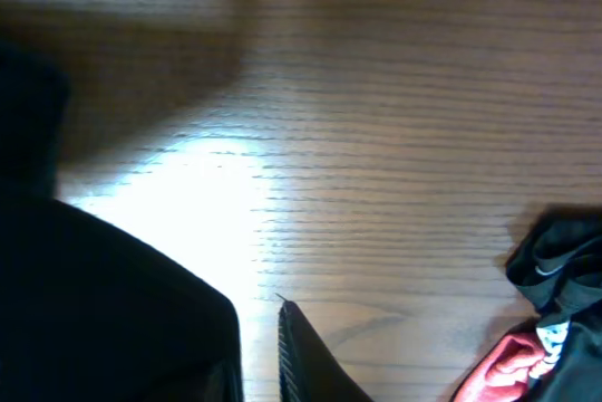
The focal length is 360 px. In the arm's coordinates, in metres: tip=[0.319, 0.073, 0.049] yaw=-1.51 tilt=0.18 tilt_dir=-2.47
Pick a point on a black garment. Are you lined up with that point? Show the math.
Black garment: at (561, 266)
Where the gripper would land: (238, 200)
Error right in the picture: about 0.151 m
Error up in the picture: about -0.036 m
Picture right, in the arm's axes = (cos(yaw), sin(yaw)) = (cos(-1.51), sin(-1.51)) = (0.061, -0.998)
Picture up, in the arm's axes = (-sin(yaw), cos(yaw)) = (0.998, 0.061)
Move = error right * picture right + error up * picture up = 0.151 * (0.061, -0.998) + (-0.036) * (0.998, 0.061) = (-0.027, -0.153) m
Target = tip + move = (0.319, 0.073) + (-0.027, -0.153) = (0.292, -0.080) m
Length of the move = sqrt((-0.027)^2 + (-0.153)^2) = 0.155 m
Lined up (within 0.02 m)? 0.155 >= 0.02, so no
